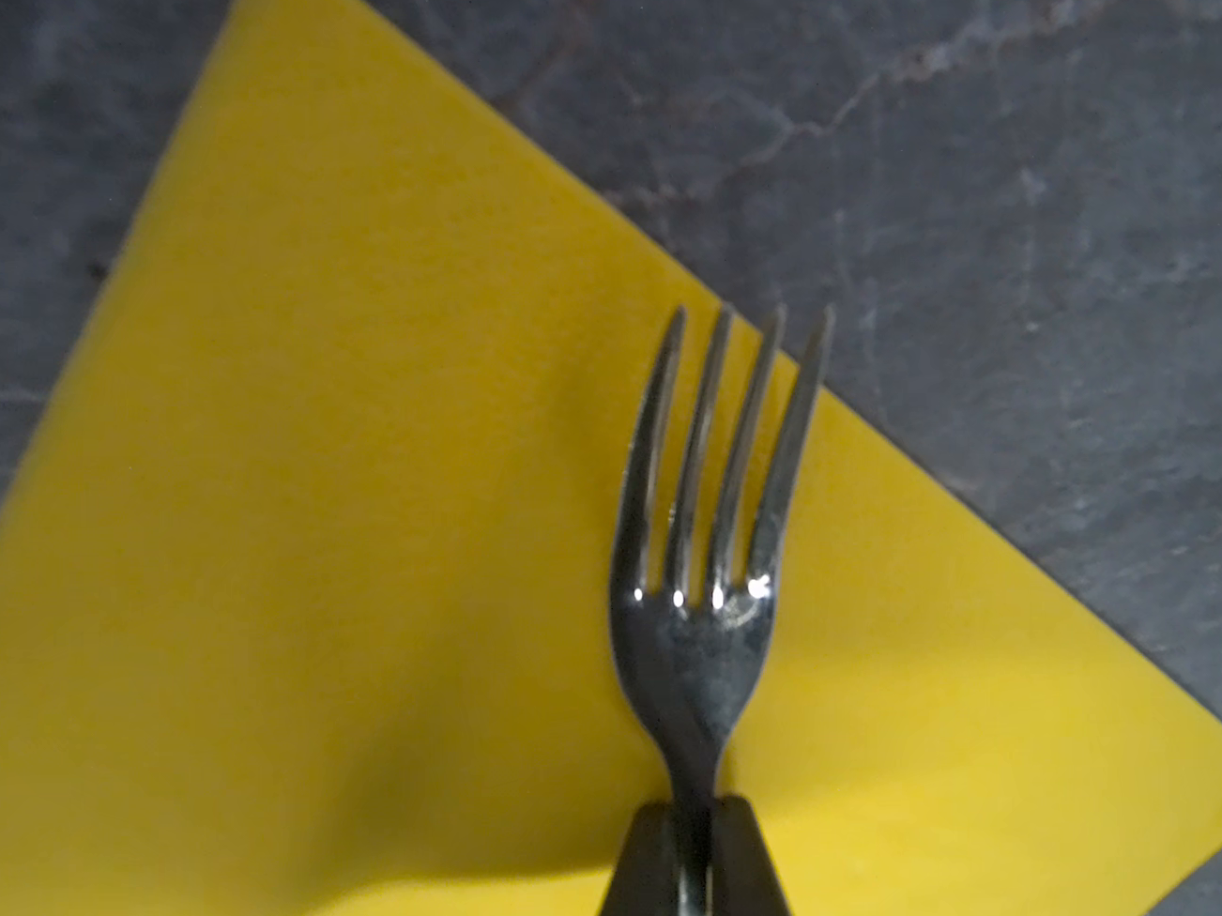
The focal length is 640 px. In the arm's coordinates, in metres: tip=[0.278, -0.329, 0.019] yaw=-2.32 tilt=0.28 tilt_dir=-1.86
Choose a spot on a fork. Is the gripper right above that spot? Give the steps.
Fork: pixel (691, 639)
Going straight down, the gripper lands at: (668, 821)
Gap right in the picture ≈ 0.002 m
Gap up in the picture ≈ 0.033 m
Picture right, in the arm's axes = (cos(yaw), sin(yaw)) = (cos(-2.32), sin(-2.32)) = (-0.681, -0.732)
Picture up, in the arm's axes = (-sin(yaw), cos(yaw)) = (0.732, -0.681)
Move = gap right × picture right + gap up × picture up = 0.002 × (-0.681, -0.732) + 0.033 × (0.732, -0.681) = (0.023, -0.024) m
New position = tip + move = (0.278, -0.329) + (0.023, -0.024) = (0.301, -0.353) m
Distance to move = √(0.023² + (-0.024)²) = 0.033 m
Lined up (within 0.02 m)? 0.033 ≥ 0.02, so no
